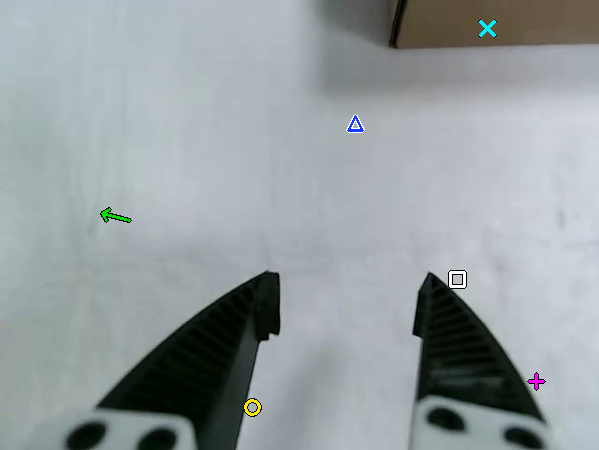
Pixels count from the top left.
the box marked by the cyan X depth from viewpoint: 16.6cm.
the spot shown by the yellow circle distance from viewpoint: 16.0cm.
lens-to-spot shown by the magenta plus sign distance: 15.7cm.
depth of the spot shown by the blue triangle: 18.1cm.
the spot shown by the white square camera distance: 16.6cm.
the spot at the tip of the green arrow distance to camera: 18.0cm.
